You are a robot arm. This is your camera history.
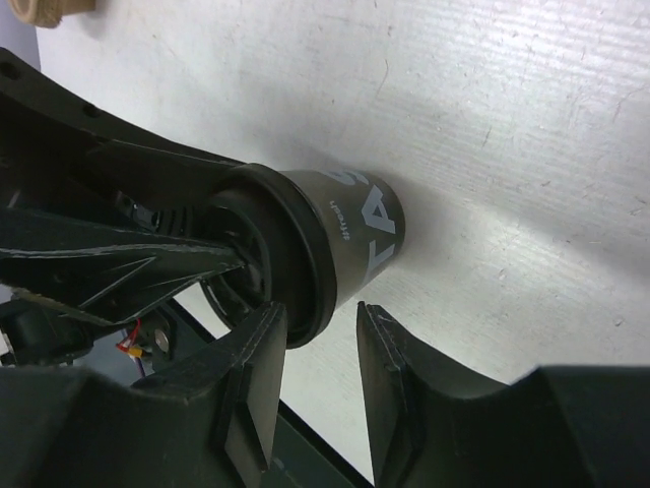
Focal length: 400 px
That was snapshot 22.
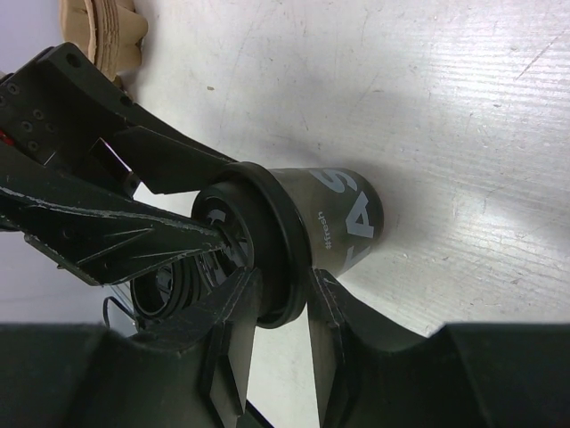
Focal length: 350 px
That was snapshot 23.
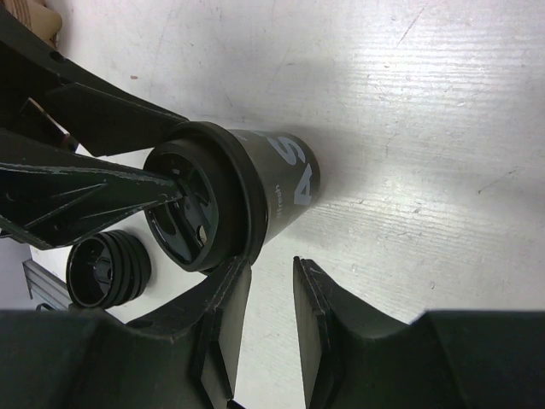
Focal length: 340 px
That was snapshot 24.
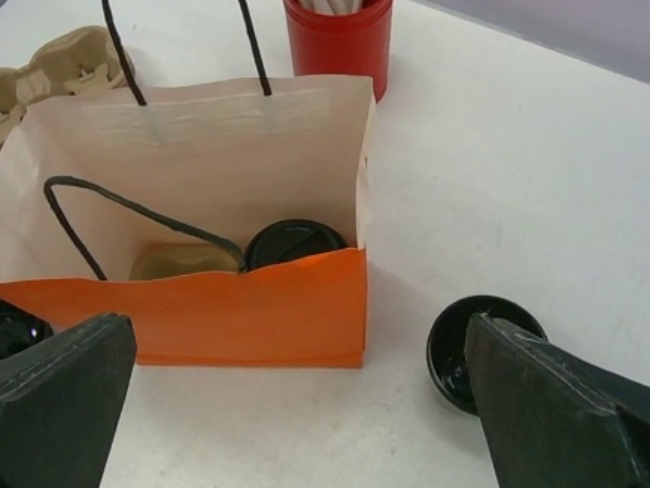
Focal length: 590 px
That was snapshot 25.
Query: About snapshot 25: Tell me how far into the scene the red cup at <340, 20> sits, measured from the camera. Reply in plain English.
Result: That's 518 millimeters.
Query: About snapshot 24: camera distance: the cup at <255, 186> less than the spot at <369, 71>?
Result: Yep
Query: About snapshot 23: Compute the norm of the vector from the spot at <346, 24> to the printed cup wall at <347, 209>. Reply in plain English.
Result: It's about 120 millimeters.
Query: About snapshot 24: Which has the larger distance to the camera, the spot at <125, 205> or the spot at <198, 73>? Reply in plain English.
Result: The spot at <198, 73> lies farther out.
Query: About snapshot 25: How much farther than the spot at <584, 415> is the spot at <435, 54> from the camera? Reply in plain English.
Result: Close to 594 millimeters.
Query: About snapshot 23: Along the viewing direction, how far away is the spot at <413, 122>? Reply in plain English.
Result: Estimated at 202 millimeters.
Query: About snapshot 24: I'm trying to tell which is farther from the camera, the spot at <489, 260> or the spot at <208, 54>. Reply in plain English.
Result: the spot at <208, 54>
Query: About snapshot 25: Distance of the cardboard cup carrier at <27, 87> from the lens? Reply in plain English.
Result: Roughly 622 millimeters from the viewpoint.
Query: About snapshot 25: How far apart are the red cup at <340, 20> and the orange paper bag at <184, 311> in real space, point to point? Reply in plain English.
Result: About 310 millimeters apart.
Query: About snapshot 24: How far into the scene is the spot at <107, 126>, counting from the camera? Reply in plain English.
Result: Its depth is about 199 millimeters.
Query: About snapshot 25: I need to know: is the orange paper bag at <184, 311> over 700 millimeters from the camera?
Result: Nope
